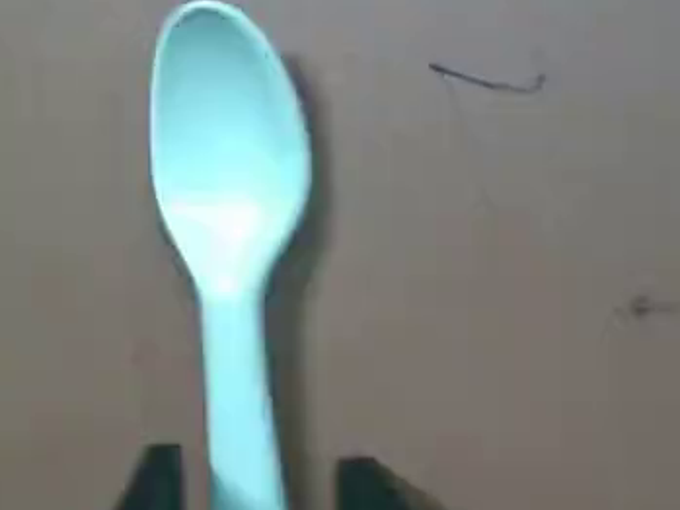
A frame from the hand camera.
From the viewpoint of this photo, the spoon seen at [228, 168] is 15 cm away.
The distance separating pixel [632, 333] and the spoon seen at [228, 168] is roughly 8 cm.
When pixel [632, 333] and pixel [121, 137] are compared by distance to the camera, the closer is pixel [632, 333].
